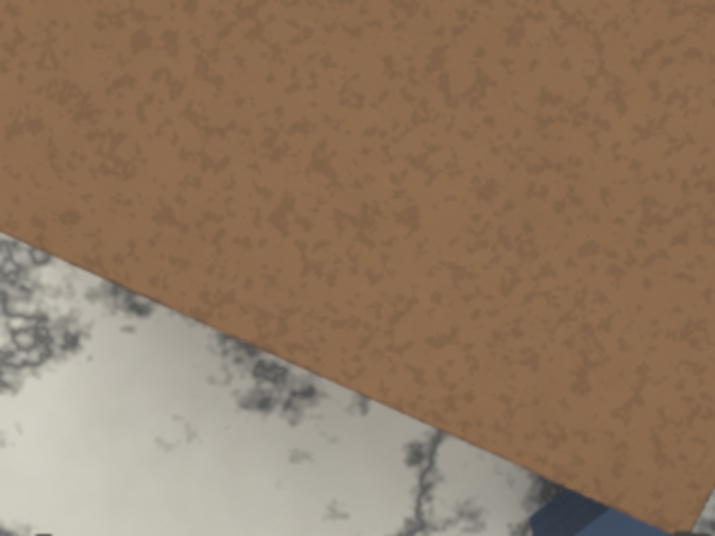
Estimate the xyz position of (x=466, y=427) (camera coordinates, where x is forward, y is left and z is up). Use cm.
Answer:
(24.2, -2.3, -3.3)

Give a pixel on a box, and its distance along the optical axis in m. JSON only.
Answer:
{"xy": [403, 114], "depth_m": 0.232}

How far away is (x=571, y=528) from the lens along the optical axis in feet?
0.995

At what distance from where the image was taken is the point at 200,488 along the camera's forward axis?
336 mm

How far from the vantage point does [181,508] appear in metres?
0.337

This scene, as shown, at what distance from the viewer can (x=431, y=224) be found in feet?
0.772

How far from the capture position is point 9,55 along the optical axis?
0.235m

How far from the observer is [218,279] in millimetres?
240

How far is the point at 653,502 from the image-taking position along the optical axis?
0.795 ft

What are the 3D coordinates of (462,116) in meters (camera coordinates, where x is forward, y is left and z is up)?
(0.231, -0.021, 0.030)

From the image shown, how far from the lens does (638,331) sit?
0.236m
